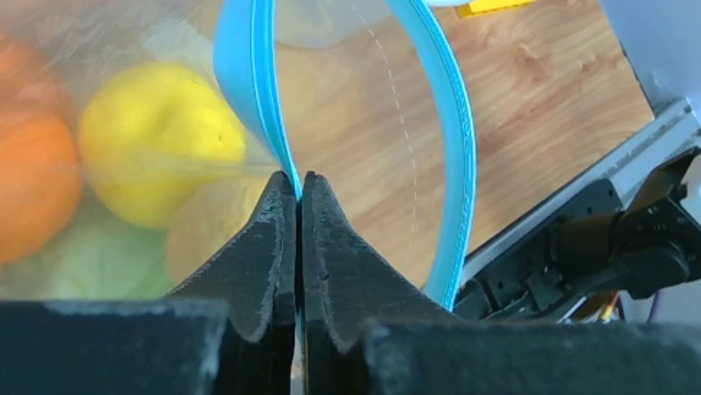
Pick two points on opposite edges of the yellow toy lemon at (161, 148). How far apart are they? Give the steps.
Actual size ≈ 6.1 cm
Edges: (113, 80), (193, 193)
Size in the image = √((193 - 113)² + (193 - 80)²) = 138 px
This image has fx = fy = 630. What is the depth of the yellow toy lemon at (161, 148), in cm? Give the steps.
Depth = focal length × actual size / size in the image = 630 × 6.1 / 138 = 27.8 cm
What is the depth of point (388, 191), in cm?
46.4
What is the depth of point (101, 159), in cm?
25.5
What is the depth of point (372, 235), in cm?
44.7
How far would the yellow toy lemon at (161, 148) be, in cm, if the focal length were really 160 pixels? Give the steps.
Depth = focal length × actual size / size in the image = 160 × 6.1 / 138 = 7.1 cm
